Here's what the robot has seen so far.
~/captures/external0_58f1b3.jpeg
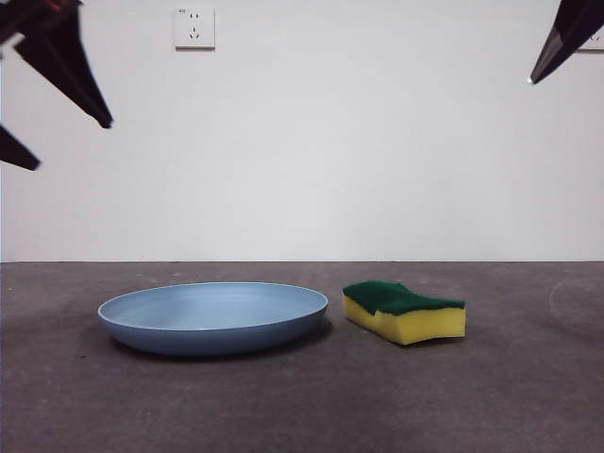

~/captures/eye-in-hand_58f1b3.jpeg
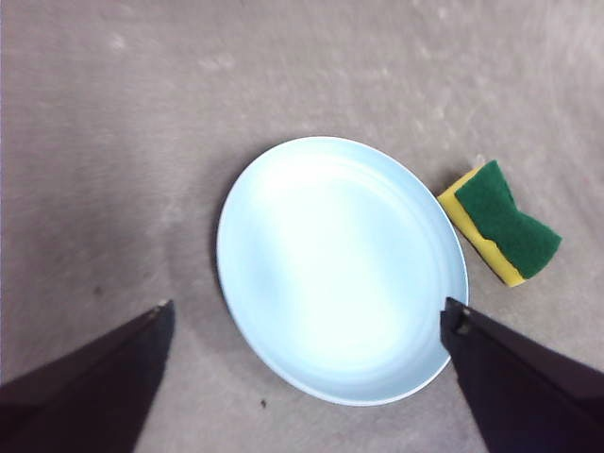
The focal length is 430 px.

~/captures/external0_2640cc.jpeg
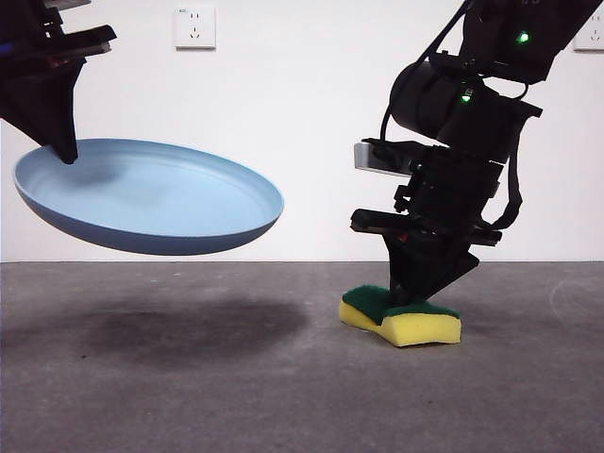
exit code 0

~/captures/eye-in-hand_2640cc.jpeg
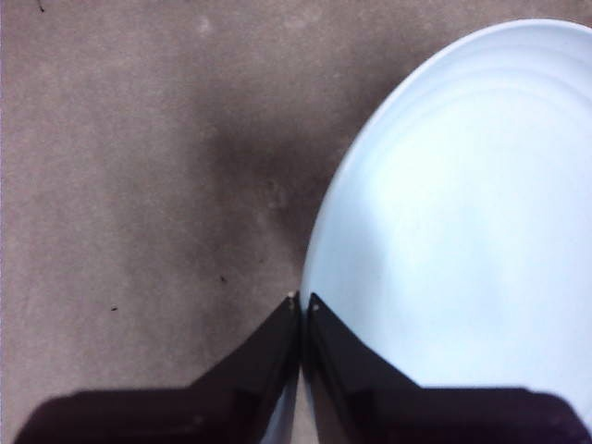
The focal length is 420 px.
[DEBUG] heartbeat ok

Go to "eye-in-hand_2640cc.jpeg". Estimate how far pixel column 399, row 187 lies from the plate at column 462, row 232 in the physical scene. Just about 0.037 meters.
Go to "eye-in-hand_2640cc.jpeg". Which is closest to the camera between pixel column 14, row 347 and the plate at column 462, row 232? The plate at column 462, row 232 is nearer.
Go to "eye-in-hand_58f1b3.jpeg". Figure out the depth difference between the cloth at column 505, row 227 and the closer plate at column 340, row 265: By about 0.051 meters.
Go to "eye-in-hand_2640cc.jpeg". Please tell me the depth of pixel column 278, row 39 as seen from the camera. It's roughly 0.331 meters from the lens.
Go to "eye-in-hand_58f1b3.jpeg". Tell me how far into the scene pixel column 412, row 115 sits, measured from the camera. Approximately 0.434 meters.
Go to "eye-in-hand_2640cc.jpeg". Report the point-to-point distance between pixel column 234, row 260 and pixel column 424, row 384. My estimate is 0.160 meters.
